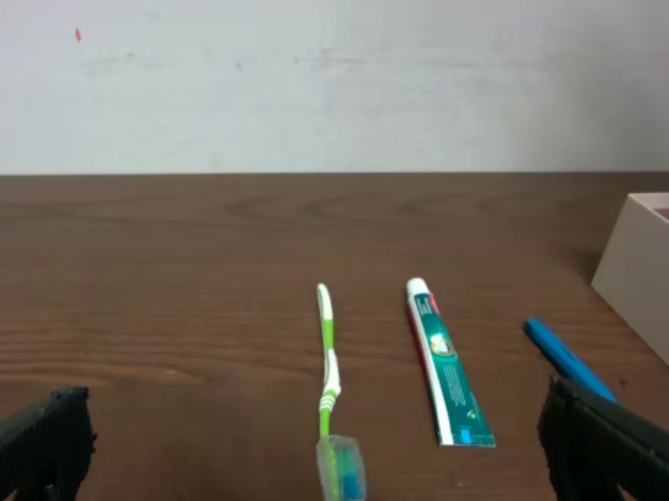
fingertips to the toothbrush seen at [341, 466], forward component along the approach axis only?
About 10.2 cm
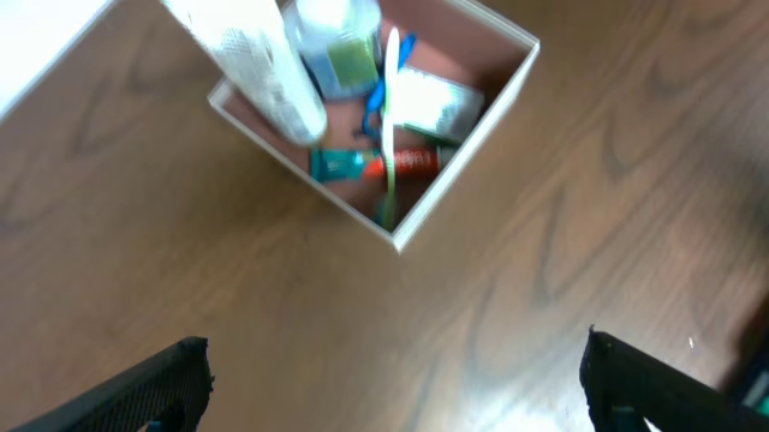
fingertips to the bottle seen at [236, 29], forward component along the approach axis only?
About 17.9 cm
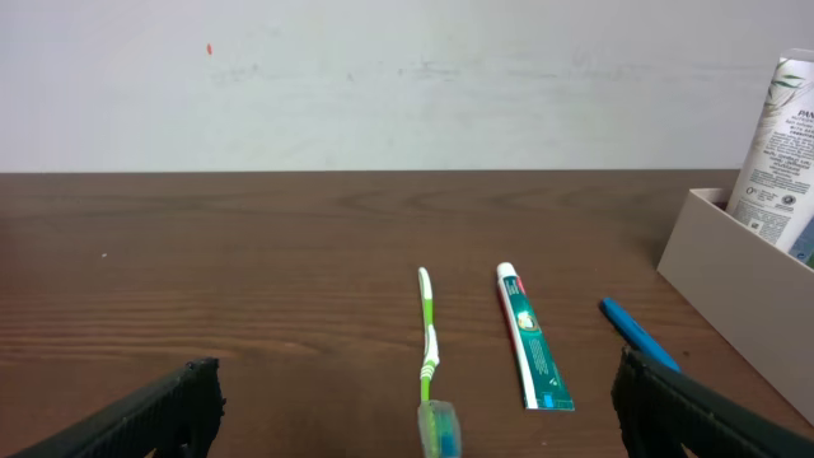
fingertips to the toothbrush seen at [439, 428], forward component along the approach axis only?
About 10.2 cm
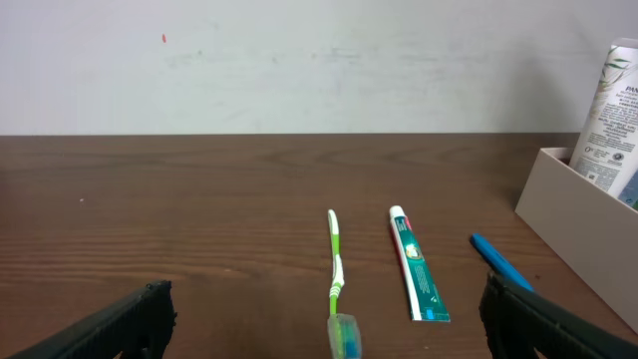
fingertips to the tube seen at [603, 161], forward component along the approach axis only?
About 22.8 cm
